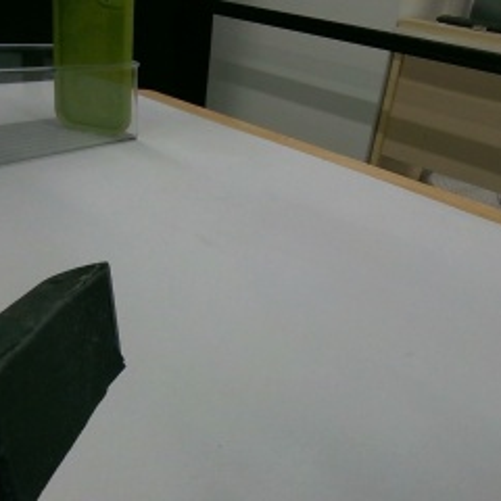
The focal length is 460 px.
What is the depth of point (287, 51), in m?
1.585
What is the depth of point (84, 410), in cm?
8.0
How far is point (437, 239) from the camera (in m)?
0.355
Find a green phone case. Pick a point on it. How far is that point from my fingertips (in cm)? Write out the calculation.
Where the fingertips would meet: at (325, 276), depth ≈ 11.2 cm
Green phone case: at (94, 88), depth ≈ 40.3 cm
Forward = object depth - fingertip depth = 40.3 - 11.2 = 29.1 cm
Right of the fingertips ≈ -18.2 cm
Down from the fingertips ≈ -15.1 cm
Straight-line distance = sqrt(forward^2 + right^2 + down^2) = sqrt(29.1^2 + (-18.2)^2 + (-15.1)^2) = 37.5 cm
